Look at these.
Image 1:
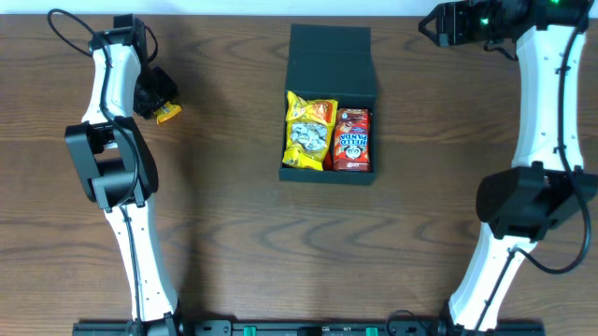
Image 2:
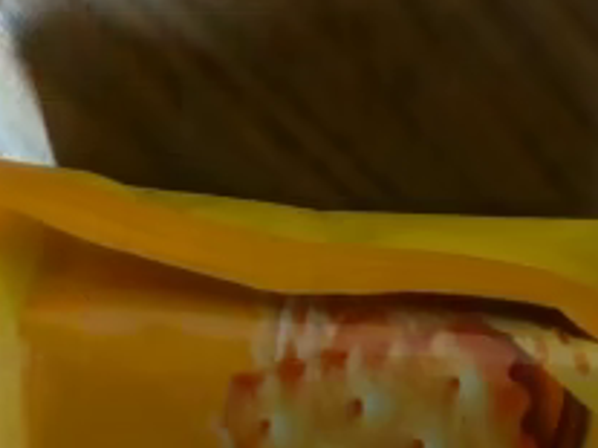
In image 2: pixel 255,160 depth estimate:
84 millimetres
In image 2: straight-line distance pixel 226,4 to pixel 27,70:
18 millimetres
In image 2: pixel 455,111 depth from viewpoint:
83 millimetres
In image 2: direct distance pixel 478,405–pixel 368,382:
8 millimetres
